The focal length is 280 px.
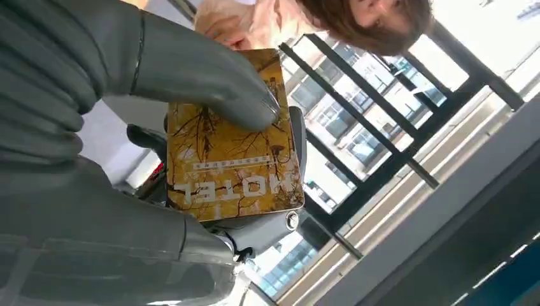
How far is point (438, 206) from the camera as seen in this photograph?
281.1cm

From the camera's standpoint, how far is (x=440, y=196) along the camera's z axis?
9.247 ft

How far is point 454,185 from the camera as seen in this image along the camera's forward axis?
9.182 feet

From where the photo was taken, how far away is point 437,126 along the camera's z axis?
10.070 feet
